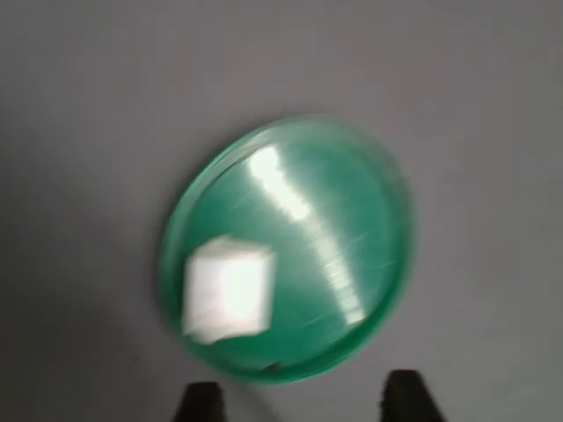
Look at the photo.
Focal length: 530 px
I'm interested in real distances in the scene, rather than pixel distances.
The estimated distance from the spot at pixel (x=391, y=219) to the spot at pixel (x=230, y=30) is 89 millimetres.
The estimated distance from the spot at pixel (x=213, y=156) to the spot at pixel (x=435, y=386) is 134 millimetres.
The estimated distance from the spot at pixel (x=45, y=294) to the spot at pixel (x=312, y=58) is 117 millimetres.
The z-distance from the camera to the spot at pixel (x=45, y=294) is 170 millimetres.
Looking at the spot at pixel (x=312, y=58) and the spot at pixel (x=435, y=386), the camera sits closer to the spot at pixel (x=312, y=58).
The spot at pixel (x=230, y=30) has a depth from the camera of 173 millimetres.
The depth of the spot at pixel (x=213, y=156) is 179 millimetres.
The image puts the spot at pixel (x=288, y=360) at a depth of 196 millimetres.
